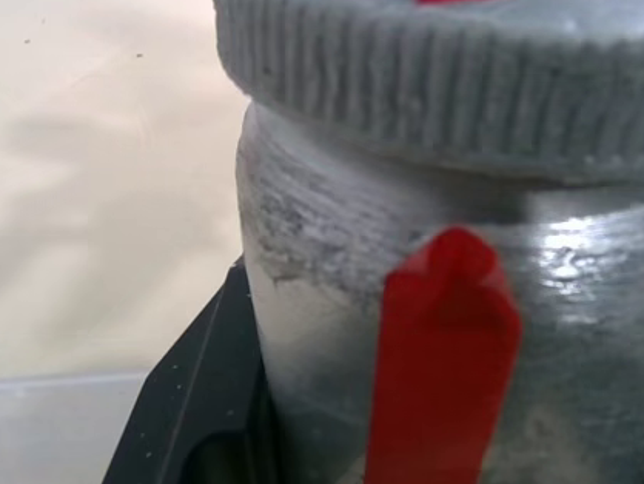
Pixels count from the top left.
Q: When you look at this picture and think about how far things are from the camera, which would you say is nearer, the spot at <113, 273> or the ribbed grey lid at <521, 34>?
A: the ribbed grey lid at <521, 34>
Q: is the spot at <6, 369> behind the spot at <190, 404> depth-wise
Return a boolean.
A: true
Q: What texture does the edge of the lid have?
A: Vertical ridges
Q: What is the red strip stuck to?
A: The side of the metallic container
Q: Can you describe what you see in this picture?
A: A close-up of a scuffed silver-grey container with a grey lid and a piece of red tape on its side, with a black part beside it and a pale surface behind.
